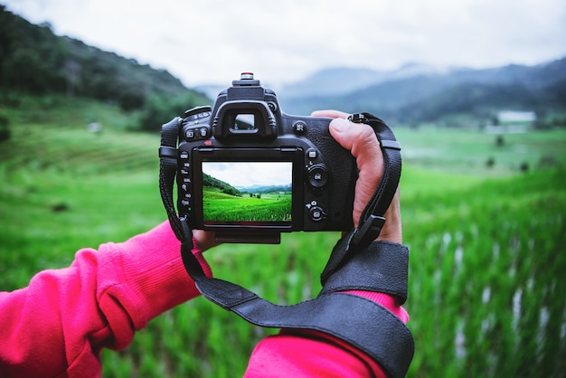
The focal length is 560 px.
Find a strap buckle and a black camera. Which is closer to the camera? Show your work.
Strap buckle: at (368, 231), depth ≈ 38.5 cm
Black camera: at (260, 169), depth ≈ 43.6 cm
Compare the depths: 38.5 < 43.6
Closer to the camera: strap buckle
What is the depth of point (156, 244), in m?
0.45
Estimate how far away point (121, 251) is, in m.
0.43
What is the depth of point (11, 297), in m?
0.40
